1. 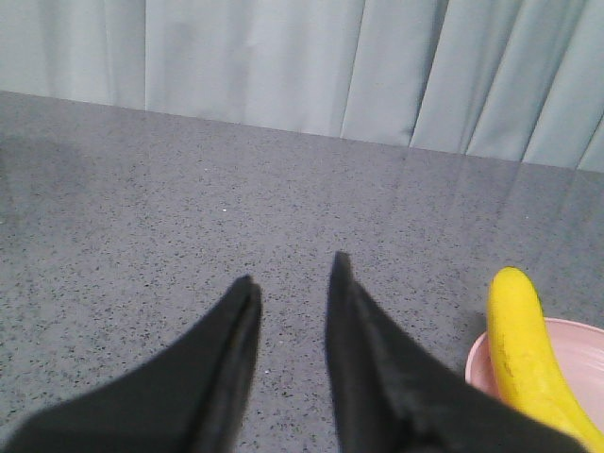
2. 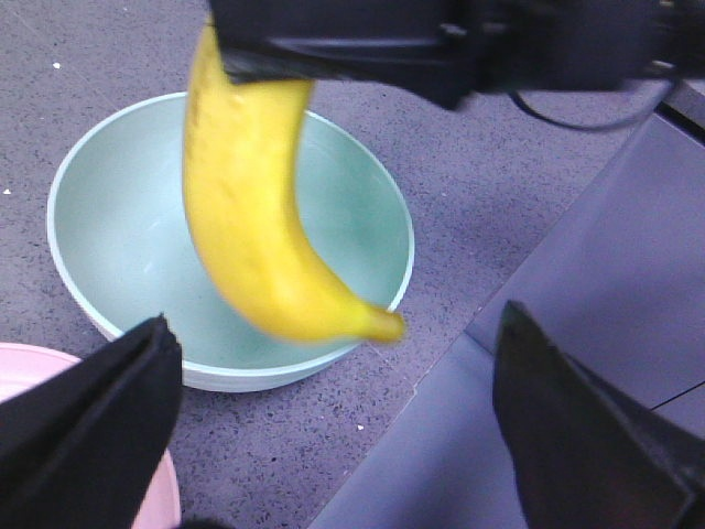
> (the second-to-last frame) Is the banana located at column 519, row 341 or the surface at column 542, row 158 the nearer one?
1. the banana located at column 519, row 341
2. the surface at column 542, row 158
1. the banana located at column 519, row 341
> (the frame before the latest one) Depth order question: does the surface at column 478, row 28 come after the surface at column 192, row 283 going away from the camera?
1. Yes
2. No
1. Yes
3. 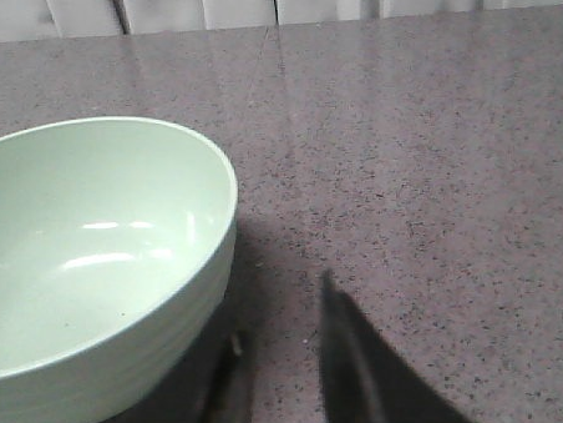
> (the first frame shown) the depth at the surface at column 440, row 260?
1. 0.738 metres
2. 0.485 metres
2. 0.485 metres
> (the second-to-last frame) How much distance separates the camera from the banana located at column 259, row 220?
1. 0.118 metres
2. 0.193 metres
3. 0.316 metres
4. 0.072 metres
2. 0.193 metres
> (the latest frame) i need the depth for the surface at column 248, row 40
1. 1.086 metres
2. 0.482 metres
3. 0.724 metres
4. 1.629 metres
3. 0.724 metres
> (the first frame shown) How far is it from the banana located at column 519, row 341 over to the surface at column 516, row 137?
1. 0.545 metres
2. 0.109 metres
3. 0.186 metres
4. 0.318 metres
1. 0.545 metres
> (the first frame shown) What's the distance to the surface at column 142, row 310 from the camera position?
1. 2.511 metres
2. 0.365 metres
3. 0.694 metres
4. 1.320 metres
2. 0.365 metres
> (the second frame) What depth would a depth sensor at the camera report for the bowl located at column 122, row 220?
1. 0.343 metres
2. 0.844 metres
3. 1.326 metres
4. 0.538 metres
1. 0.343 metres
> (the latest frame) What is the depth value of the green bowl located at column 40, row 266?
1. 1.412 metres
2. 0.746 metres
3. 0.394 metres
3. 0.394 metres
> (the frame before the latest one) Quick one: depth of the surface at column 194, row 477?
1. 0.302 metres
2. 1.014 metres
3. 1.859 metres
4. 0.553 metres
1. 0.302 metres
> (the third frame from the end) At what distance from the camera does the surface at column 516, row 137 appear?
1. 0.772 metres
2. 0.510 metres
1. 0.772 metres
